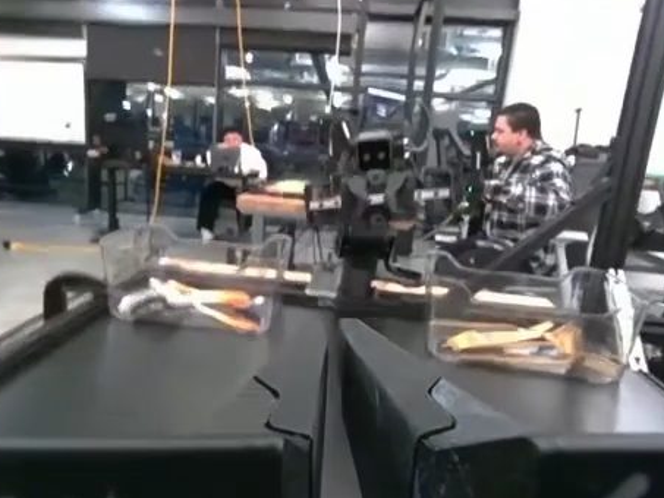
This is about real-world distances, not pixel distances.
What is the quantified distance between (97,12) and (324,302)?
4.331m

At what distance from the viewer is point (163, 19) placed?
3979 millimetres

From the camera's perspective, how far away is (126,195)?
14.658 feet

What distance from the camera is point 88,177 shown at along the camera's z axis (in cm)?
451.8

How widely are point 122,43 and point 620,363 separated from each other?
4.452 m

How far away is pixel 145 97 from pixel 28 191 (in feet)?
5.767

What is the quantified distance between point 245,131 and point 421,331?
150.13 inches

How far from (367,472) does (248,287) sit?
641mm

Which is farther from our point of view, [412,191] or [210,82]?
[210,82]

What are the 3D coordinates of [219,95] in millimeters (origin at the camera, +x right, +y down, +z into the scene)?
(-998, -1345, 4114)

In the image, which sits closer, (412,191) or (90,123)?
(412,191)

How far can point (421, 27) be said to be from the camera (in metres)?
4.026

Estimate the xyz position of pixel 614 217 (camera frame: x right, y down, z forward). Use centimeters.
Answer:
(40.0, -4.4, 71.2)

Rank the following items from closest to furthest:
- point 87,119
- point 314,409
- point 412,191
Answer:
point 314,409, point 412,191, point 87,119

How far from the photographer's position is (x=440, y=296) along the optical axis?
62.5 cm

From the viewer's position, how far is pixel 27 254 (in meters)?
3.722

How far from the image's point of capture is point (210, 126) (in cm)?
414.8

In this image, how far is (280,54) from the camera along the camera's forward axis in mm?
4162

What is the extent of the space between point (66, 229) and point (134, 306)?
14.902ft

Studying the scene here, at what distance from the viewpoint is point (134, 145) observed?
3.896 m

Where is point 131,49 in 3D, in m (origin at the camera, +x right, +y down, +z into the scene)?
(-1.747, -1.739, 3.988)

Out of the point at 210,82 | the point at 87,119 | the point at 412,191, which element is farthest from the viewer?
the point at 210,82

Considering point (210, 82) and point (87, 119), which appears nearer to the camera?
point (87, 119)
